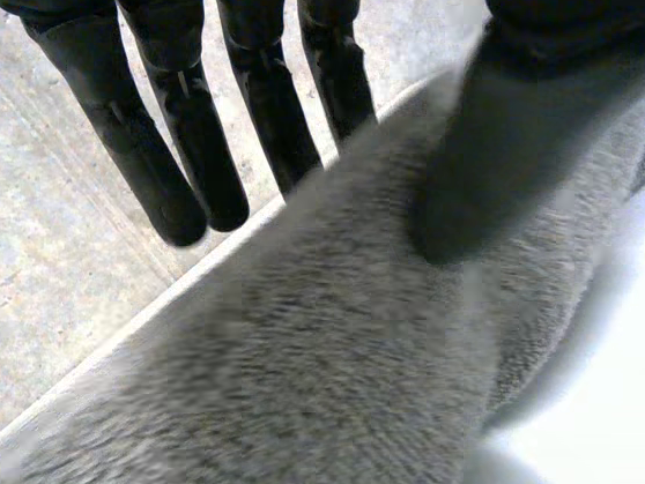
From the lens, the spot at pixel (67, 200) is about 612 mm away.
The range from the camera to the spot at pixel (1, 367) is 560 mm.
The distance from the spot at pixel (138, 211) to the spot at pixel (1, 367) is 265 mm.
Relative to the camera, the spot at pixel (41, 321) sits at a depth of 587 mm.
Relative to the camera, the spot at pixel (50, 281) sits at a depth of 596 mm.
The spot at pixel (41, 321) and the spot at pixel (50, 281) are 54 mm apart.
